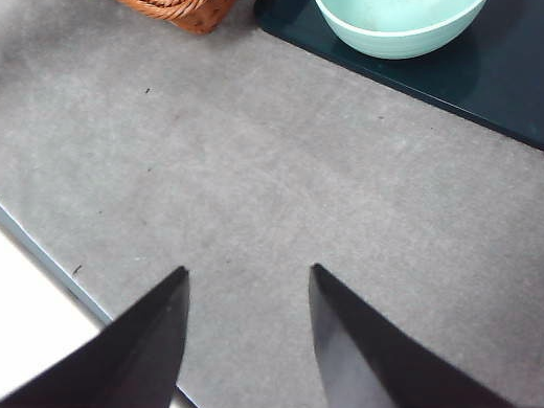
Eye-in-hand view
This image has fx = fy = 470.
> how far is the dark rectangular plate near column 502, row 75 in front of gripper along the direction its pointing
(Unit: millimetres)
217 mm
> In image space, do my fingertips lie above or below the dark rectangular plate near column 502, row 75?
below
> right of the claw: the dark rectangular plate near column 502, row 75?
yes
